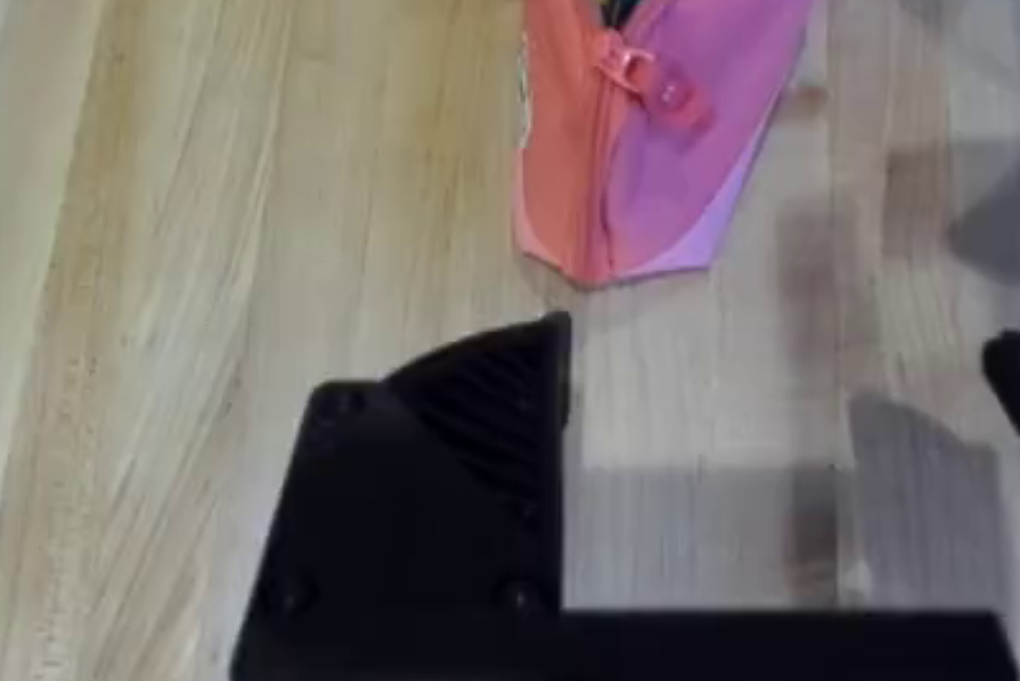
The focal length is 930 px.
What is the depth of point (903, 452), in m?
0.33
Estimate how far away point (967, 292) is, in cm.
34.2
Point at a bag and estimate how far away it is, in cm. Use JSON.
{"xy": [648, 93], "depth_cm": 28.6}
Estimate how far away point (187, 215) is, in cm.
38.8
